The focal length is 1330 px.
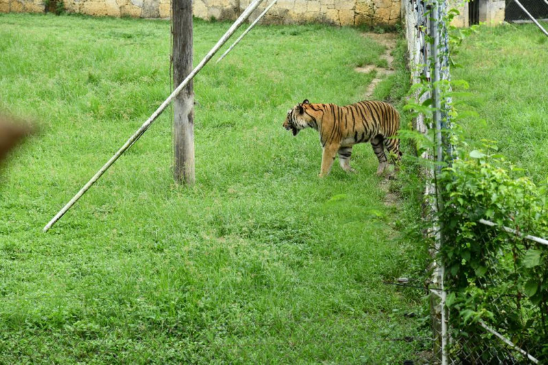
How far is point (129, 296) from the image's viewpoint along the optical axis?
10.9m

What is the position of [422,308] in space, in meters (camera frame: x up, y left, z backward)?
(-0.96, -1.14, -10.12)

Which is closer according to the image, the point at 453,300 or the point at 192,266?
the point at 453,300

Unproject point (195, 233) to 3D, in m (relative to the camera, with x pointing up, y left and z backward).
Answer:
(-0.51, 0.79, -13.37)

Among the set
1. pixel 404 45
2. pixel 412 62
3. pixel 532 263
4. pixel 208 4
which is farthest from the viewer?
pixel 208 4

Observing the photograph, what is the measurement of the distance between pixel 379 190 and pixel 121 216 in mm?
3289

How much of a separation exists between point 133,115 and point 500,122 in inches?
258

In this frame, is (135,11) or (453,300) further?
(135,11)

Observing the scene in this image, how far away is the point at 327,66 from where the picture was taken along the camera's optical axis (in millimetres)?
27344

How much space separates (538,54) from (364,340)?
55.9ft

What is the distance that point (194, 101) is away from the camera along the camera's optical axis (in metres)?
16.6

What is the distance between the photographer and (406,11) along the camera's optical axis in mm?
30250

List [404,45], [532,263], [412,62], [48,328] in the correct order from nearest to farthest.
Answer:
1. [532,263]
2. [48,328]
3. [412,62]
4. [404,45]

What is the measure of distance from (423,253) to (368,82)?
1698 cm

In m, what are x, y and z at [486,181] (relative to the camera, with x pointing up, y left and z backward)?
(0.01, -1.21, -7.53)

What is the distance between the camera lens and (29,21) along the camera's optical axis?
35.1 m

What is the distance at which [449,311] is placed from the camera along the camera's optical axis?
818 centimetres

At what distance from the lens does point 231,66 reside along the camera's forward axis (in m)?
26.2

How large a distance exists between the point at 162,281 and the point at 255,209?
3.11 m

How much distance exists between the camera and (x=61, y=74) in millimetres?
24187

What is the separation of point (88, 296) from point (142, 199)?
14.5 feet

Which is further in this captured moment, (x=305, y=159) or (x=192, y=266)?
(x=305, y=159)

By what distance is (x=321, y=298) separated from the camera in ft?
35.5
